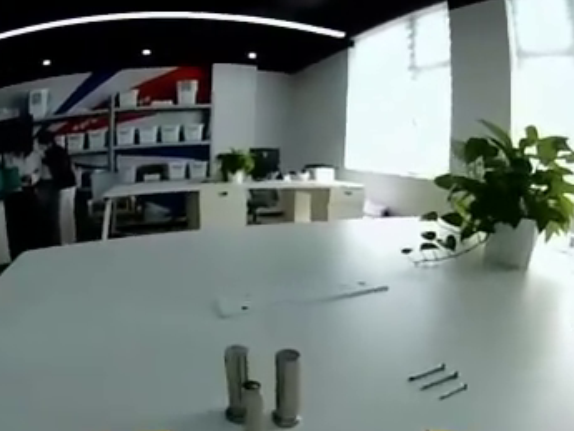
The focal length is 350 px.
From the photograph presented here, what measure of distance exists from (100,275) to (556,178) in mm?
1019

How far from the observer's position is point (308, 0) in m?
3.85

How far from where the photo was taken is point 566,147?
628 mm

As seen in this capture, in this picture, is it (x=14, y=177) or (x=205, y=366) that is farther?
(x=14, y=177)

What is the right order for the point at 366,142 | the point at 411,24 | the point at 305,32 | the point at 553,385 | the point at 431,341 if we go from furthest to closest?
1. the point at 305,32
2. the point at 366,142
3. the point at 411,24
4. the point at 431,341
5. the point at 553,385

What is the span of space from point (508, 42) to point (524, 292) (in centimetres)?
266.0

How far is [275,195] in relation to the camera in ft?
15.21

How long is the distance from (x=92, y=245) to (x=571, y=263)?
4.694ft

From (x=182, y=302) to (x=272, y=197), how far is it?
414.4 cm

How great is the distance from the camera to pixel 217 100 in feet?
17.89

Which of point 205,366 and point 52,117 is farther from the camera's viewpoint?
point 52,117

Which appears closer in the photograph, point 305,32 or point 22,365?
point 22,365

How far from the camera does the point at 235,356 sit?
0.25 meters

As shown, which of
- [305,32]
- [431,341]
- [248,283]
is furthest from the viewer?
[305,32]

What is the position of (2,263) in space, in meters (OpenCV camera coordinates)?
(-2.946, 0.330, 2.759)

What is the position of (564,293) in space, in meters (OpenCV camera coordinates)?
(0.602, 0.136, 0.576)

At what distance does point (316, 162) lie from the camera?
5319 mm

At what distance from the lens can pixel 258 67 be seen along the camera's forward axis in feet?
18.85

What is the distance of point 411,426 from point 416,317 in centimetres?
23.8

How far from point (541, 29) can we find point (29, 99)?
20.534 feet

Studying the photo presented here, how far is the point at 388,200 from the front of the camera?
3866 millimetres

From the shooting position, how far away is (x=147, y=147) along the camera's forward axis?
495.8 centimetres

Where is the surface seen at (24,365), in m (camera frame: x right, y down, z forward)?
(-0.306, 0.154, 0.295)
